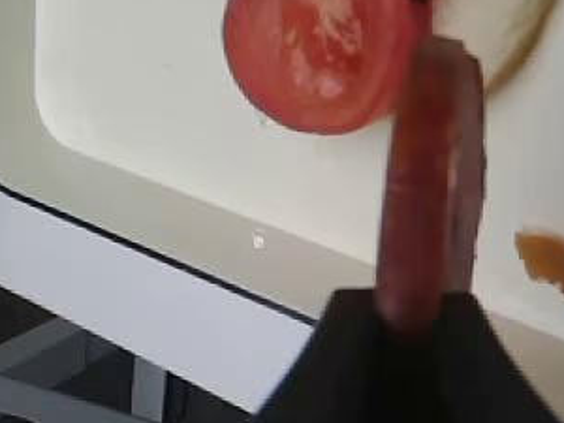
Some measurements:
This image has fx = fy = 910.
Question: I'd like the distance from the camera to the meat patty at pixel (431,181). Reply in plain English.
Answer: The meat patty at pixel (431,181) has a depth from the camera of 10.3 cm.

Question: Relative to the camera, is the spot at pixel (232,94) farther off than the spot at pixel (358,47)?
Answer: Yes.

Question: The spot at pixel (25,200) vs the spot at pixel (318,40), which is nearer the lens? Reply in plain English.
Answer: The nearer to the camera, of the spot at pixel (25,200) and the spot at pixel (318,40), is the spot at pixel (318,40).

